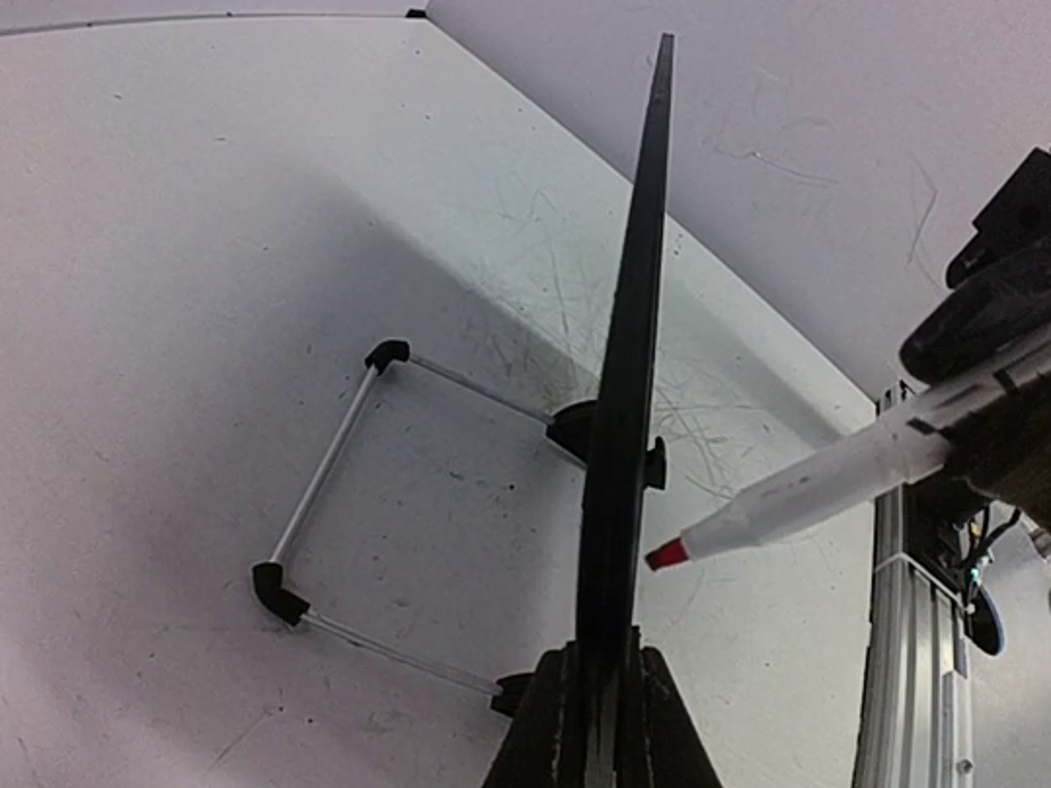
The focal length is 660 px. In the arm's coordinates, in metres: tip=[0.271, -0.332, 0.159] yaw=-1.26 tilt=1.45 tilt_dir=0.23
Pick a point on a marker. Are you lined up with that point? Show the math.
Marker: at (903, 447)
Spot straight below the gripper: (609, 669)
Error right in the image ≈ 0.004 m
Error up in the image ≈ 0.004 m
Image right, in the arm's axes = (cos(yaw), sin(yaw)) = (cos(-1.26), sin(-1.26)) = (0.306, -0.952)
Image up, in the arm's axes = (-sin(yaw), cos(yaw)) = (0.952, 0.306)
Move = error right · image right + error up · image up = 0.004 · (0.306, -0.952) + 0.004 · (0.952, 0.306) = (0.005, -0.003) m
Target = tip + move = (0.271, -0.332) + (0.005, -0.003) = (0.276, -0.335) m
Length of the move = √(0.005² + (-0.003)²) = 0.006 m
Lined up (within 0.02 m)? 0.006 < 0.02, so yes
